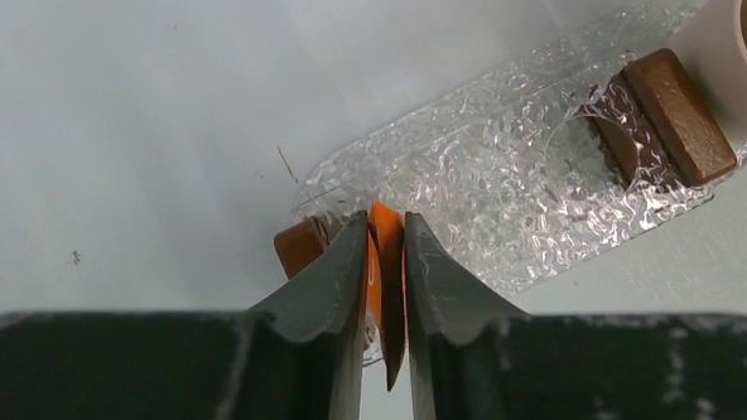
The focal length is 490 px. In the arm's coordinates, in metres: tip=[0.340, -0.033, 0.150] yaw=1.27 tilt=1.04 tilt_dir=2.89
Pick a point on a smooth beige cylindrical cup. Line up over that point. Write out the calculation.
Smooth beige cylindrical cup: at (735, 47)
Spot straight below the gripper: (386, 211)
Error right in the picture ≈ 0.127 m
Error up in the picture ≈ 0.059 m
Picture right, in the arm's axes = (cos(yaw), sin(yaw)) = (cos(1.27), sin(1.27)) = (0.296, 0.955)
Picture up, in the arm's axes = (-sin(yaw), cos(yaw)) = (-0.955, 0.296)
Move = error right · picture right + error up · picture up = 0.127 · (0.296, 0.955) + 0.059 · (-0.955, 0.296) = (-0.019, 0.139) m
Goal = tip + move = (0.340, -0.033) + (-0.019, 0.139) = (0.321, 0.106) m
Length of the move = √((-0.019)² + 0.139²) = 0.140 m
Lined up already (within 0.02 m)? 0.140 ≥ 0.02, so no
